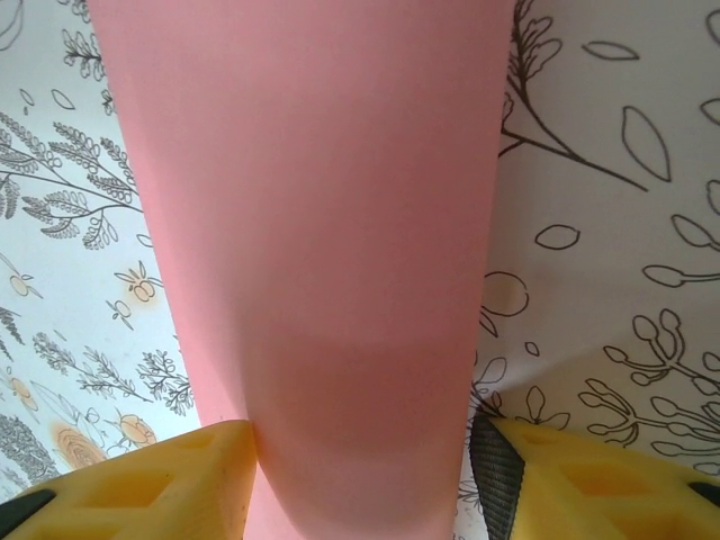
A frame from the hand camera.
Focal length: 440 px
**Say the depth of point [489, 349]. (in cm) Round it.**
Approximately 8cm

**How far away from the viewer does the strip near [316, 203] sit? (in cm) Round it.**
Approximately 6cm

**need distance the strip near [316, 203] to point [590, 232]
(in cm) Round it.**
Approximately 4cm

**How far into the scene is point [629, 226], counting from the camera? (in cm) Round it.**
Approximately 6cm

**Point [111, 258] and point [456, 242]: which one is nearer to the camera?**
Point [456, 242]

**depth of point [590, 232]
(in cm) Round it.**
Approximately 7cm

**how far away is point [594, 294] from the camera in this shot
(in cm) Round it.**
Approximately 7cm

